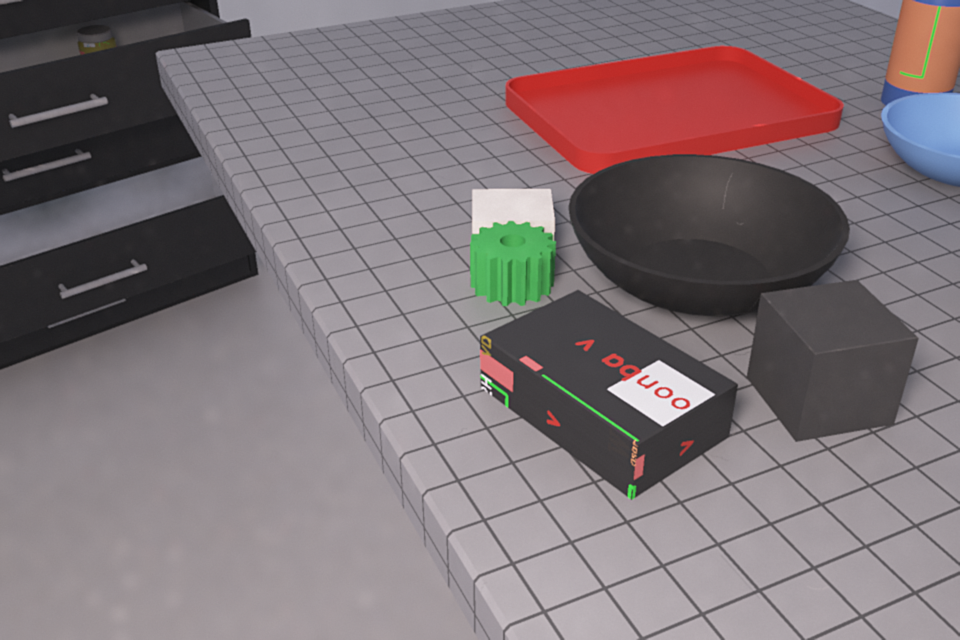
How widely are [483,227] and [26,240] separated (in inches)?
65.81

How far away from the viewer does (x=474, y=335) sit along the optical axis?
0.453 m

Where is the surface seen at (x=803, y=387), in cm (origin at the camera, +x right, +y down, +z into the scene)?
(12.1, 2.5, 37.9)

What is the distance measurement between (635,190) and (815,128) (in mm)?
179

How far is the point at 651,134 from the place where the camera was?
627 mm

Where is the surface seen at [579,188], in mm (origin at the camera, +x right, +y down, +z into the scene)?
(48, -64, 491)

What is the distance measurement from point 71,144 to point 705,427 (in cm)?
166.6

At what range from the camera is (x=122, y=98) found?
1650mm

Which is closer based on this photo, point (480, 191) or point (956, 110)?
point (480, 191)

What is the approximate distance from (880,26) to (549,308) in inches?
20.97

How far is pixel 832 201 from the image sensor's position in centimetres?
47.7

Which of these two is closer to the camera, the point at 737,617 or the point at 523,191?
the point at 737,617

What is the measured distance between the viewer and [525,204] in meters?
0.509

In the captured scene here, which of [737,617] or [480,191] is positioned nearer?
[737,617]

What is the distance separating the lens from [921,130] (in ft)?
2.000

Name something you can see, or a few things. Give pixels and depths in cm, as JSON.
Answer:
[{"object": "block", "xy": [830, 359], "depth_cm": 37.1}, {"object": "bowl", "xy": [706, 231], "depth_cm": 51.7}]

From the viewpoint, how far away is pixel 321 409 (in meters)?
1.803

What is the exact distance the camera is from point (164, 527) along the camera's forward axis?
1.566 meters
